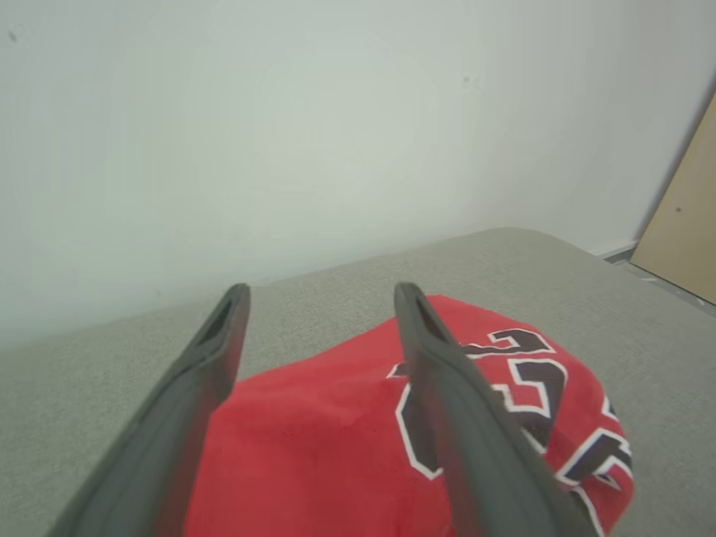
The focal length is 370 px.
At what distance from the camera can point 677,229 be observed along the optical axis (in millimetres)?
1129

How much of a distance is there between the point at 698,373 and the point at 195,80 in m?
0.611

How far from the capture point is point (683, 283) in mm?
1150

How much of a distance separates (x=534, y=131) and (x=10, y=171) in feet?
2.614

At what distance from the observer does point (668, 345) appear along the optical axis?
417 millimetres

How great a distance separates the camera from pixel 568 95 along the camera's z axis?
0.718 metres

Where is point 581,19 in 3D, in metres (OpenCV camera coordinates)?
(0.369, -0.414, 0.646)

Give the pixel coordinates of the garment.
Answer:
(318, 447)

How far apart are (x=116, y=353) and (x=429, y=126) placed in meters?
0.526

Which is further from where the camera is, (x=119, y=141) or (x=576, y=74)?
(x=576, y=74)

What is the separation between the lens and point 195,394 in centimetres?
7.2

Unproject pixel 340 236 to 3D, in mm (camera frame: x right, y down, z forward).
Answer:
(-29, -52, 610)

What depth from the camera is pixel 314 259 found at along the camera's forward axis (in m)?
0.606

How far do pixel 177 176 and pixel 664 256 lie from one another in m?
1.349

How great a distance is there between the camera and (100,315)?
0.465 metres

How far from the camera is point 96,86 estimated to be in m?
0.354

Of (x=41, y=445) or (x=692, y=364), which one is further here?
(x=692, y=364)

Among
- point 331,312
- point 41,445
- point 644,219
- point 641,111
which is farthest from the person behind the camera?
point 644,219
